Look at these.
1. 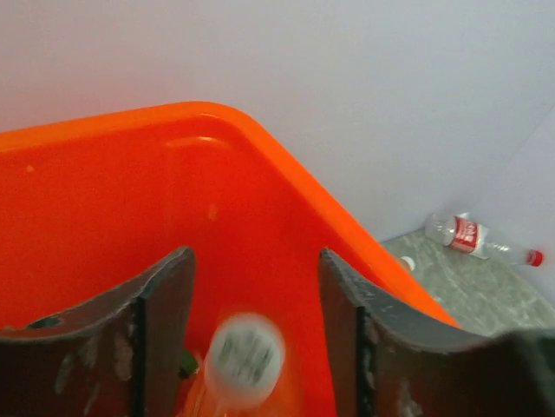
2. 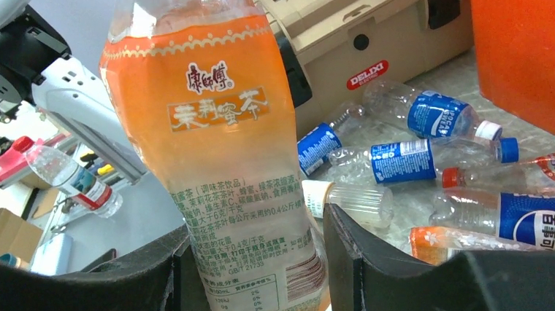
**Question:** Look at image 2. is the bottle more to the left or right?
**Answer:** left

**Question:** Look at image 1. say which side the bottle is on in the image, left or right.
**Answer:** right

